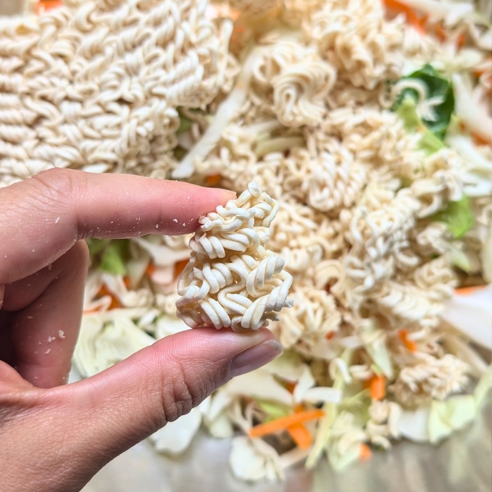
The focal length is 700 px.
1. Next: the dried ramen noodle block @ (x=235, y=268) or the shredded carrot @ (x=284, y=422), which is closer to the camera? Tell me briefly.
The dried ramen noodle block is the nearer one.
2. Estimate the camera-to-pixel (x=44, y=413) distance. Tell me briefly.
That's 172mm.
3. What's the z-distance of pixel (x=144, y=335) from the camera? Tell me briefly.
Maybe 292mm.
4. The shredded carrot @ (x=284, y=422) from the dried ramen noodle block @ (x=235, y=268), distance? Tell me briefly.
roughly 128mm
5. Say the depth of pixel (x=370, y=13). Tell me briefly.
It's roughly 275mm from the lens.
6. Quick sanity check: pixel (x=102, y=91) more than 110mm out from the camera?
Yes.
